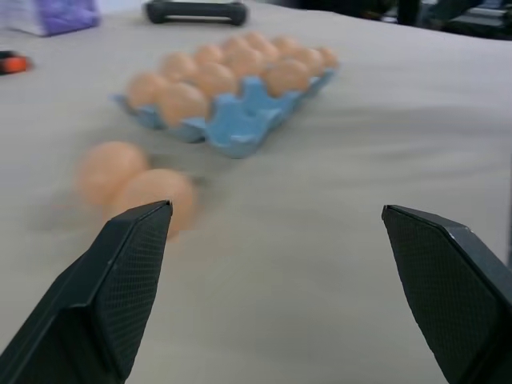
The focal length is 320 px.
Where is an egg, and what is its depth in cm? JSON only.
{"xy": [113, 163], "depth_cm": 19.0}
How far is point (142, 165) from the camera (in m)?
0.20
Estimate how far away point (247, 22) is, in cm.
68.5
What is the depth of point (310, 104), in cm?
34.2
